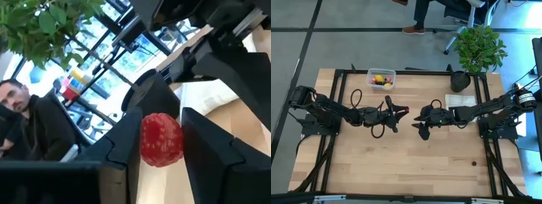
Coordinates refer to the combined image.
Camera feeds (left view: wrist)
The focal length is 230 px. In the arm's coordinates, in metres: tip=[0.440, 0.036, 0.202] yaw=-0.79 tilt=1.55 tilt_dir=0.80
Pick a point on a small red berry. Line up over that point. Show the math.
Small red berry: at (161, 141)
Spot straight below the gripper: (162, 117)
Offset right in the picture ~ -0.003 m
Offset up in the picture ~ -0.013 m
Picture right, in the arm's axes = (cos(yaw), sin(yaw)) = (cos(-0.79), sin(-0.79)) = (0.704, -0.710)
Picture up, in the arm's axes = (-sin(yaw), cos(yaw)) = (0.710, 0.704)
Move = offset right * picture right + offset up * picture up = -0.003 * (0.704, -0.710) + (-0.013) * (0.710, 0.704) = (-0.011, -0.007) m
Target = tip + move = (0.440, 0.036) + (-0.011, -0.007) = (0.429, 0.029) m
Length of the move = sqrt((-0.011)**2 + (-0.007)**2) = 0.013 m
Lined up to begin with (within 0.02 m)? 0.013 < 0.02, so yes
